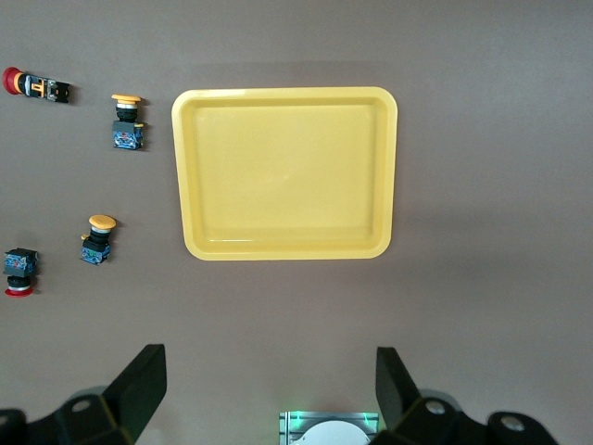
**For a 70 cm opening, is the yellow tray narrow enough?
A) No
B) Yes**
B

**I'd like the distance from the camera to the yellow tray.
A) 403.1 cm
B) 104.2 cm
C) 205.0 cm
D) 53.0 cm**
D

